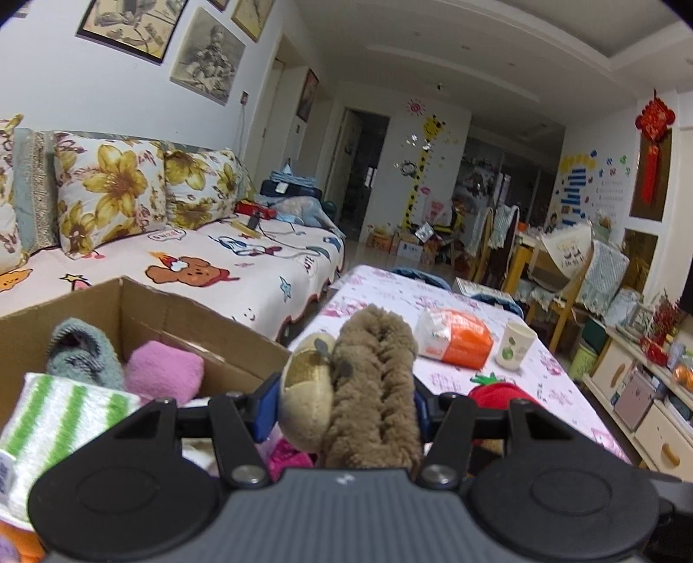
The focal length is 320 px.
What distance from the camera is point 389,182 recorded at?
3.593 meters

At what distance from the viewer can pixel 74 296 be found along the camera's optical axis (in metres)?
0.195

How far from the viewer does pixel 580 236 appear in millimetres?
1408

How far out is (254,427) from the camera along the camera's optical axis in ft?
0.314

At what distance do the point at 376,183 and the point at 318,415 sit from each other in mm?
3842

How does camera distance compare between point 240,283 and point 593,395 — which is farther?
point 593,395

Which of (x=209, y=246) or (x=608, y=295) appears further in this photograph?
(x=608, y=295)

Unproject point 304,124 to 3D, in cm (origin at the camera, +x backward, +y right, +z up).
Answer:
(-273.4, -37.8, 172.0)

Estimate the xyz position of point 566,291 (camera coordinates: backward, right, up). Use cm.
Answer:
(-153.8, 127.4, 7.7)

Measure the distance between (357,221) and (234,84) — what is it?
2.909 meters

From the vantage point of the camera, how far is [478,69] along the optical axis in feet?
6.903

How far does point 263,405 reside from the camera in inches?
4.11

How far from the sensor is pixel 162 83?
0.955 m

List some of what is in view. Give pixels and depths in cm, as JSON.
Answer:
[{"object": "table", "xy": [545, 372], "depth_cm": 53.7}]

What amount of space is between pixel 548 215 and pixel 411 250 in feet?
5.265

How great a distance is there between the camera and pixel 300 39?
1.900 metres

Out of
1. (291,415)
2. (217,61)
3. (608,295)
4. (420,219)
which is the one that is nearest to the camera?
(291,415)

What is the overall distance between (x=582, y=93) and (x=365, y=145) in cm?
290.0
